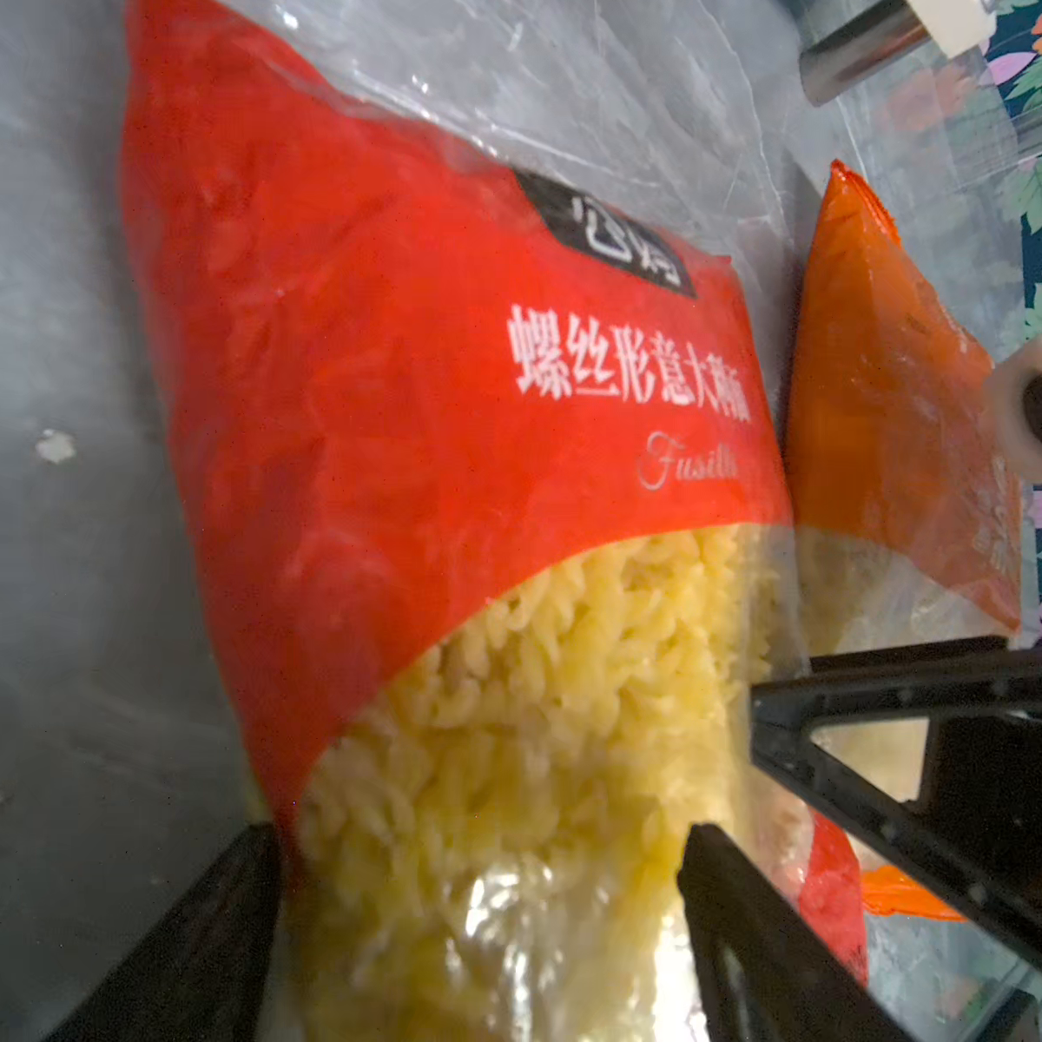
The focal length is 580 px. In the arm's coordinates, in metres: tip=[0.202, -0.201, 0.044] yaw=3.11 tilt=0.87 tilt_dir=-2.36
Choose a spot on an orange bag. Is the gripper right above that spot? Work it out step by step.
Orange bag: at (881, 405)
Going straight down, the gripper lands at: (484, 863)
Error right in the image ≈ 0.191 m
Error up in the image ≈ 0.109 m
Image right, in the arm's axes = (cos(yaw), sin(yaw)) = (cos(3.11), sin(3.11)) = (-1.000, 0.032)
Image up, in the arm's axes = (-sin(yaw), cos(yaw)) = (-0.032, -1.000)
Move = error right · image right + error up · image up = 0.191 · (-1.000, 0.032) + 0.109 · (-0.032, -1.000) = (-0.194, -0.103) m
New position = tip + move = (0.202, -0.201) + (-0.194, -0.103) = (0.008, -0.304) m
Length of the move = √((-0.194)² + (-0.103)²) = 0.220 m
Lined up (within 0.02 m)? 0.220 ≥ 0.02, so no
